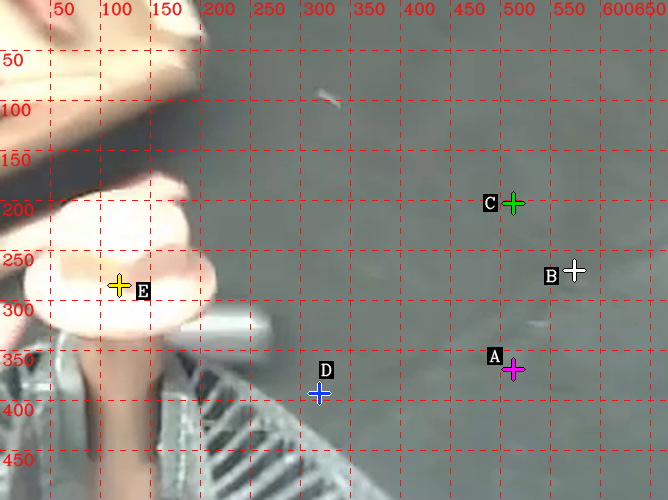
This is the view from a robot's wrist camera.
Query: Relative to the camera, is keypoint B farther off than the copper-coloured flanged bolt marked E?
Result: yes
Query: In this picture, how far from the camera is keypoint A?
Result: 26 cm
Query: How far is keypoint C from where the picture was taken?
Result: 27 cm
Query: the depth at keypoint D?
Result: 26 cm
